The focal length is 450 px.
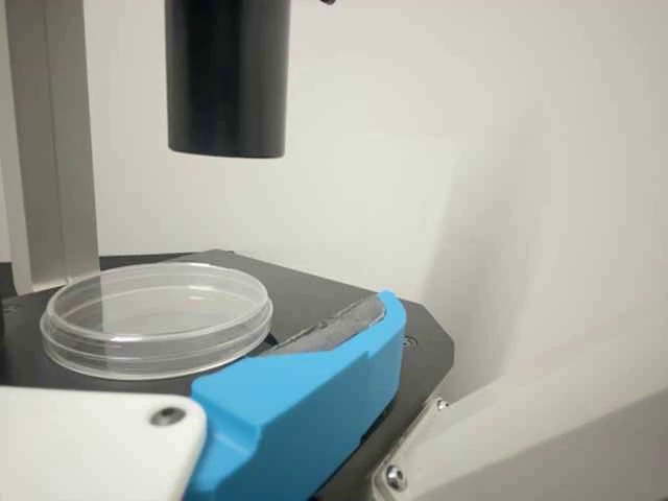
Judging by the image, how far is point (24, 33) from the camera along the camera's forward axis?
21.5cm
